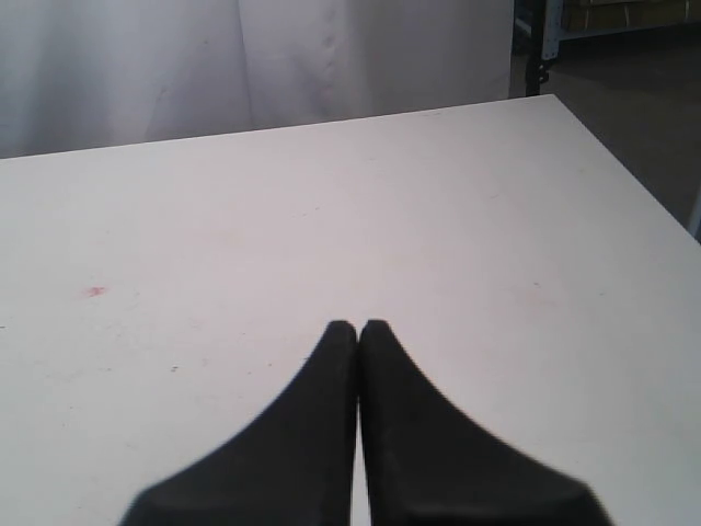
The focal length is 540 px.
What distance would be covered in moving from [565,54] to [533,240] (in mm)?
3095

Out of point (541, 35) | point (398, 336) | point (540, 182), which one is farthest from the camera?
point (541, 35)

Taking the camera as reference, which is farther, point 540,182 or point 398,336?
point 540,182

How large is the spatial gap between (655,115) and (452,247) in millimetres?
2353

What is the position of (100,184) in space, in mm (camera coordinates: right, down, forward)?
(-273, -63, 597)

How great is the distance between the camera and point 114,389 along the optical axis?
13.93 inches

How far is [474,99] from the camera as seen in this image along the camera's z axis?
2.934 ft

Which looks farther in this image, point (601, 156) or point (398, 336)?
point (601, 156)

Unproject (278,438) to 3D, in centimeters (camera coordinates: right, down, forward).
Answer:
(-0.9, 2.6, 7.1)

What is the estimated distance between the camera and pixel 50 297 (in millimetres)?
439

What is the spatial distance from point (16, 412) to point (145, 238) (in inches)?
7.53

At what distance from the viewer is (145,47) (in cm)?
80.2

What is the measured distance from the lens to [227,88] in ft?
2.730

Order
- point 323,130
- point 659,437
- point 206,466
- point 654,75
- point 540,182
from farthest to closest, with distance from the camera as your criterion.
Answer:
point 654,75 → point 323,130 → point 540,182 → point 659,437 → point 206,466

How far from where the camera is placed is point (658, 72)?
2.755 metres

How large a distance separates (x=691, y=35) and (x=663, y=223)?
136.19 inches

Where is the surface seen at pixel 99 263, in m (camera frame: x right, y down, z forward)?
(-0.217, 0.019, 0.473)

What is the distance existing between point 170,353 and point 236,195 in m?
0.215

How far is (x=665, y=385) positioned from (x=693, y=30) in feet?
11.997

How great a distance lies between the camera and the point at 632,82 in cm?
268.4

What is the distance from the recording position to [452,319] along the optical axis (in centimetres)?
37.7

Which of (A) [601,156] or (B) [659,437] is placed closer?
(B) [659,437]

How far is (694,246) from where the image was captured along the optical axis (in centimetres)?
41.9
